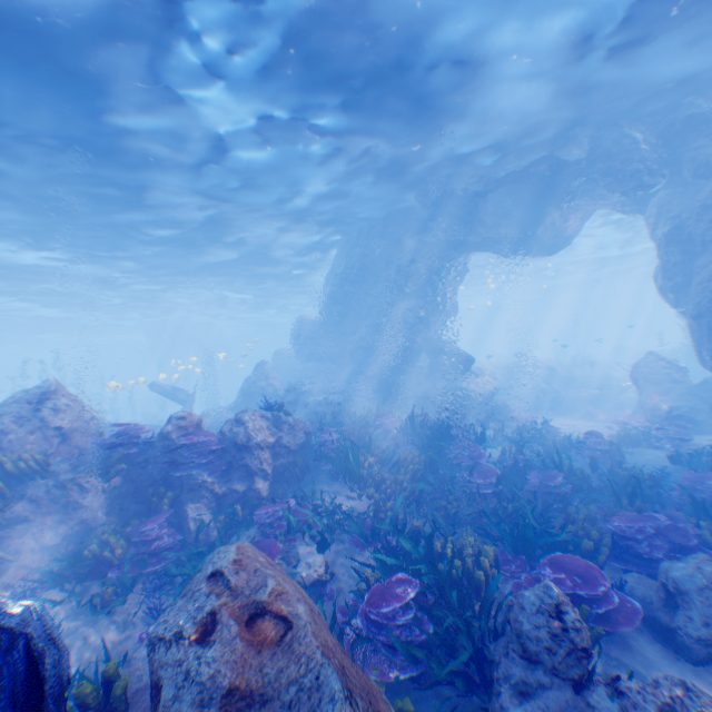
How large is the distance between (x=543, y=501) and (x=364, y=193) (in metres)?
15.2

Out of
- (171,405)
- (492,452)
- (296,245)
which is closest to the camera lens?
(492,452)

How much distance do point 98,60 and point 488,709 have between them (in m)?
15.0

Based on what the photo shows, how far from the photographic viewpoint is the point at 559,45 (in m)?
10.1

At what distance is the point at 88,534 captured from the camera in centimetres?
780

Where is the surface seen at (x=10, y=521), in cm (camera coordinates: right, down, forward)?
(-718, 343, 739)

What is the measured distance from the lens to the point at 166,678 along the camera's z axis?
315 cm

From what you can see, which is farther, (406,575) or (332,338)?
(332,338)

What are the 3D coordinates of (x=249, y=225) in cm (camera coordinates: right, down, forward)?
(-602, -741, 2019)

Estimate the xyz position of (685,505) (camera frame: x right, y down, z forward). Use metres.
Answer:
(7.52, 3.41, 8.12)

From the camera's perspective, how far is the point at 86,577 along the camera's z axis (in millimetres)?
6871

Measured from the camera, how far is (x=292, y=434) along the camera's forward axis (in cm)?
1022

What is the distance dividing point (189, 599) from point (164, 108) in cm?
1312

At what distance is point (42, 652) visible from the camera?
284 cm

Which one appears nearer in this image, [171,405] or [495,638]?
[495,638]

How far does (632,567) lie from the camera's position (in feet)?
23.3

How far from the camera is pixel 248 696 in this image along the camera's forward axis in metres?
2.95

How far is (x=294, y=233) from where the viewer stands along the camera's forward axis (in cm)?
2200

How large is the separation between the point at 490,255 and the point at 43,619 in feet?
112

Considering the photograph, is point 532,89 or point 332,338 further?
point 332,338

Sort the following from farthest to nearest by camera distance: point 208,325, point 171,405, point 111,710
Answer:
point 208,325 → point 171,405 → point 111,710

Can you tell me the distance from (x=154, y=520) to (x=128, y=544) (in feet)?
2.11

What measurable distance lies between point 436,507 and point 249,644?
6591 mm
